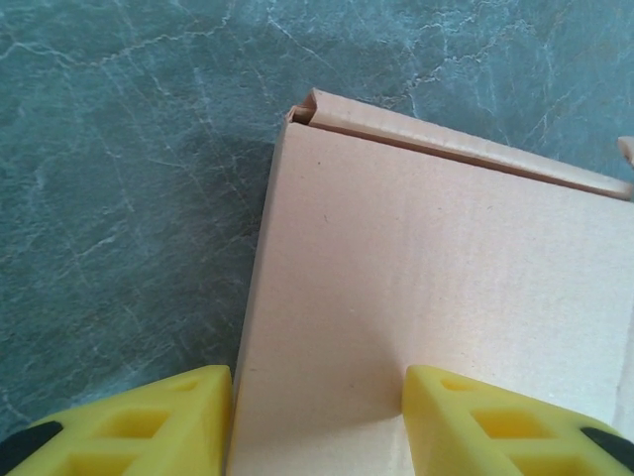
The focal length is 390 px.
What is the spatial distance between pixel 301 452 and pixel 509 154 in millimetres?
90

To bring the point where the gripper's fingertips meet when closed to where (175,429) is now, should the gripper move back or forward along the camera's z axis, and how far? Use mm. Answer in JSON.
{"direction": "back", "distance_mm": 31}

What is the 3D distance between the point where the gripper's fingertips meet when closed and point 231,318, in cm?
3.9

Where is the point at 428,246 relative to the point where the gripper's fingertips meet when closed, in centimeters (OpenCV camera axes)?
(2.7, -3.3, 0.1)

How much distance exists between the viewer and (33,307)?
89 millimetres

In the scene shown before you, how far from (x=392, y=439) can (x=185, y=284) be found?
68 mm

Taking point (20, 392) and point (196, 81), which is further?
point (196, 81)

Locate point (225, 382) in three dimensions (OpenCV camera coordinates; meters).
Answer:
(-0.019, 0.032, 0.087)

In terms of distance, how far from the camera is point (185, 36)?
10.7 centimetres

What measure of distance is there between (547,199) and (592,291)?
31 mm

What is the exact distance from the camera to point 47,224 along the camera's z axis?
9.0 cm

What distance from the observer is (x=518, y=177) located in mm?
102

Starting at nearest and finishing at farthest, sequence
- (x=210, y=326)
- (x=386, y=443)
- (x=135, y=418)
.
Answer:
(x=135, y=418)
(x=386, y=443)
(x=210, y=326)

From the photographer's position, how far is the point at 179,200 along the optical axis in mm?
109

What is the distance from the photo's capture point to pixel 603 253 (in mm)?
111

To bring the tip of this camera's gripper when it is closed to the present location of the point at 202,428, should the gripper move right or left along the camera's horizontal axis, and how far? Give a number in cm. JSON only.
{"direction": "left", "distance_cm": 2.2}

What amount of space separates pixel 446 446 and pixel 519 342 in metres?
0.051

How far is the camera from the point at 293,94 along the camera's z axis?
0.428ft

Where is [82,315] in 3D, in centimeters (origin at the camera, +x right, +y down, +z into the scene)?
(-5.7, 1.9, 9.5)

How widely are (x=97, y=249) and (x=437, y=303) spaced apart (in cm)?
8.5

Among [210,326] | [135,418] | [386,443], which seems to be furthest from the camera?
[210,326]

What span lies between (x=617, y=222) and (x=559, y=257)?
0.023 meters

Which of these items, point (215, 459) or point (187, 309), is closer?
point (215, 459)

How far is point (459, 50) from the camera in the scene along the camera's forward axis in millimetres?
188

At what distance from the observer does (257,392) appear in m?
0.084

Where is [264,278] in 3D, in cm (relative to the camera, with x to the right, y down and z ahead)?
(-1.0, 0.8, 8.4)
